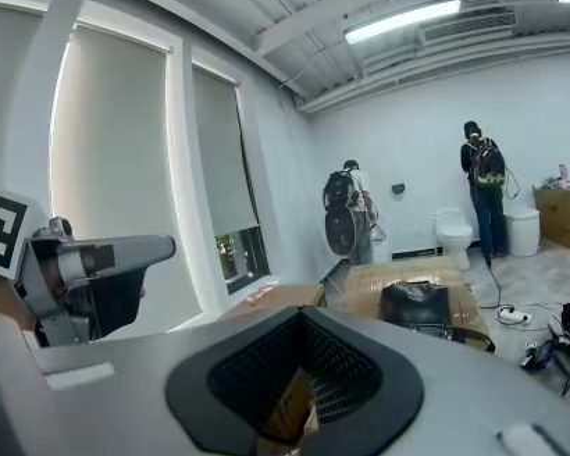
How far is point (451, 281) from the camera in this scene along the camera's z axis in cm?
66.5

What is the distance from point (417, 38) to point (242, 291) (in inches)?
133.77

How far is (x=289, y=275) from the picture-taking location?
6.655 feet

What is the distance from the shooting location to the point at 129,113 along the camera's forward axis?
1.09 m

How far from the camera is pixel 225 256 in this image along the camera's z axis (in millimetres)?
1943

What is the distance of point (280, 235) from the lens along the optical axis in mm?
1987

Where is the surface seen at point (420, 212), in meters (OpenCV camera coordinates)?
(1.778, -0.183, 2.433)

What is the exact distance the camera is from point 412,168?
239.2cm

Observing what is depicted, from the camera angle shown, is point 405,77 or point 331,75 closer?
point 405,77

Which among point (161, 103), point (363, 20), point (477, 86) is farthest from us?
point (477, 86)

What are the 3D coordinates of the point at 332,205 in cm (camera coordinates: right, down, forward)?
(46.2, -21.9, 197.7)

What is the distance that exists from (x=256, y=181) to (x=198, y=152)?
30.15 inches

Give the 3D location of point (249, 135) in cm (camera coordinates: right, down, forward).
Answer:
(-36.4, -91.3, 196.2)

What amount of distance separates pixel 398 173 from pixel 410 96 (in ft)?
3.54

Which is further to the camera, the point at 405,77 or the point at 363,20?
the point at 405,77

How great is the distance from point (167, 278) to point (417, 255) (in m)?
2.84

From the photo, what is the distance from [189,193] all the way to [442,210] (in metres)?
2.70

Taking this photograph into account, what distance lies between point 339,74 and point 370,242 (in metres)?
2.36

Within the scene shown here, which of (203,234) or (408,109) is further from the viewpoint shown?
(408,109)

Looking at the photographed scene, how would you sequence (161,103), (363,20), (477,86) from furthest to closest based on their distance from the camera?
(477,86)
(363,20)
(161,103)

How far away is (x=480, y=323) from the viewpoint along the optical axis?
532 mm

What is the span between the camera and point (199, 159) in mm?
1323

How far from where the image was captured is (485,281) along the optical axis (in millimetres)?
1430
